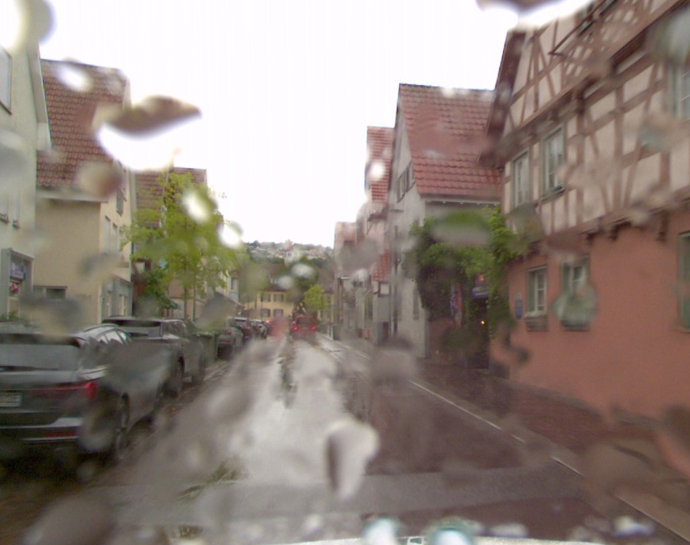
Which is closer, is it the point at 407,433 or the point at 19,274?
the point at 407,433

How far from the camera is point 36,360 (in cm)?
571

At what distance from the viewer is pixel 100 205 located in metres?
23.0

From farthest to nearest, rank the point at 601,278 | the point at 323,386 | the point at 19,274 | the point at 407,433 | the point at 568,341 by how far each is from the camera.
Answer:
the point at 19,274
the point at 323,386
the point at 568,341
the point at 601,278
the point at 407,433

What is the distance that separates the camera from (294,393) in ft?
40.0

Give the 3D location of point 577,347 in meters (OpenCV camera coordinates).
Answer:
(4.23, 1.34, 10.20)

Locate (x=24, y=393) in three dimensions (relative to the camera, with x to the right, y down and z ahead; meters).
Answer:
(-2.80, 1.08, 5.64)

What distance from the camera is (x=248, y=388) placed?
13057 mm

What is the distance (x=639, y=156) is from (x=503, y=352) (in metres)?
6.64

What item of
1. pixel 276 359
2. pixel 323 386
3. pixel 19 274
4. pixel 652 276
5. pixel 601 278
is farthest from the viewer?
pixel 276 359

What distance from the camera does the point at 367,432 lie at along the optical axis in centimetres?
762

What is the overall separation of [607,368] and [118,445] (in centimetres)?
727

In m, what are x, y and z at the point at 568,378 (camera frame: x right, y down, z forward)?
(4.17, 1.93, 10.46)

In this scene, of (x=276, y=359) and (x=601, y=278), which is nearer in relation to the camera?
(x=601, y=278)

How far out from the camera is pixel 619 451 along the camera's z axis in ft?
28.4

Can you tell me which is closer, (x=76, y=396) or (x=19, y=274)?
(x=76, y=396)

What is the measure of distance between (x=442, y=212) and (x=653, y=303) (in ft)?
45.2

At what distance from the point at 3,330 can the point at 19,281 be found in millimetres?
12862

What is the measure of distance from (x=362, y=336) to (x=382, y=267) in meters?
15.8

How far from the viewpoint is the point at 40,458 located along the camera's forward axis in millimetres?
5586

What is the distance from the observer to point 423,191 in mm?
21330

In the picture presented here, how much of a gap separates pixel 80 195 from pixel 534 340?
17.2m

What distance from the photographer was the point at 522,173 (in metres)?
12.7
